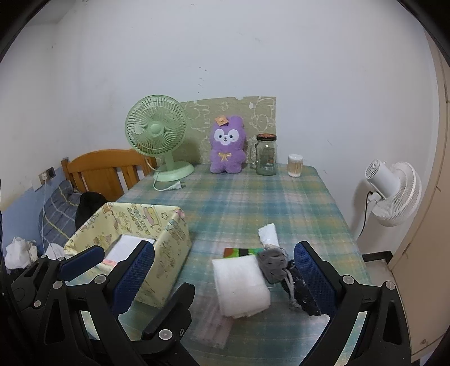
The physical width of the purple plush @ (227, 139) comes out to 4.8 inches.
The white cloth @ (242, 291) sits 8.3 inches from the camera.
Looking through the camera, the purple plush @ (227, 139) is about 24.0 inches away.
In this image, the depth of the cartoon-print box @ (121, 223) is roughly 13.7 inches.
